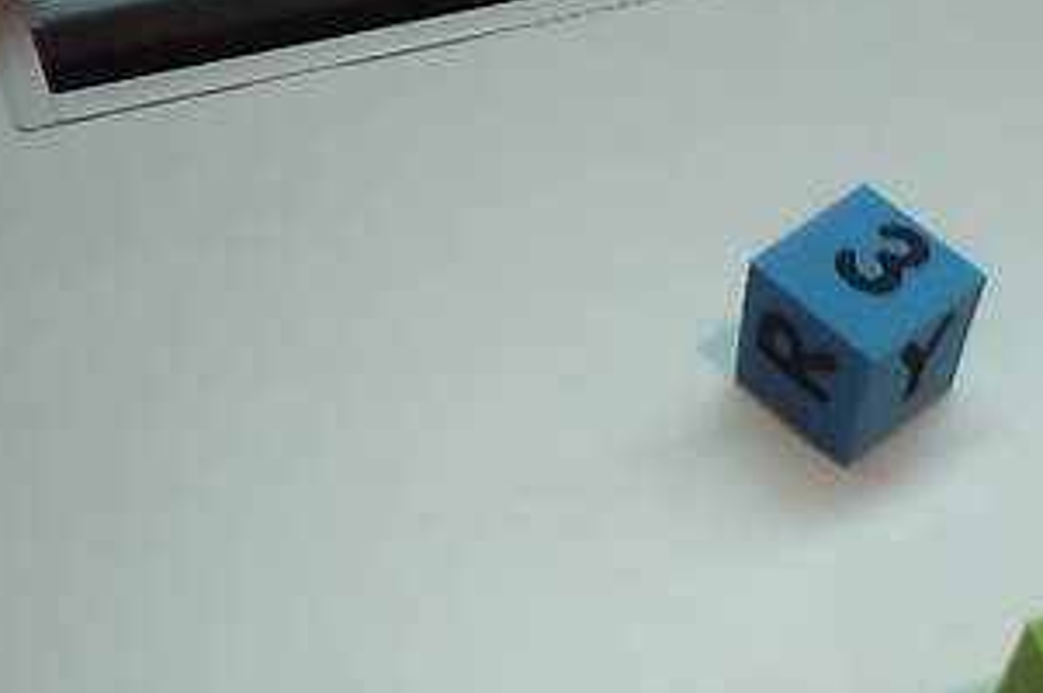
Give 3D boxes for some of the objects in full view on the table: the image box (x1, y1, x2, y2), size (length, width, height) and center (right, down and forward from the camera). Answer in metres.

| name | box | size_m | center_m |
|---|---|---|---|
| blue letter block | [738, 187, 984, 461] | [0.055, 0.055, 0.050] | [0.101, -0.001, 0.471] |

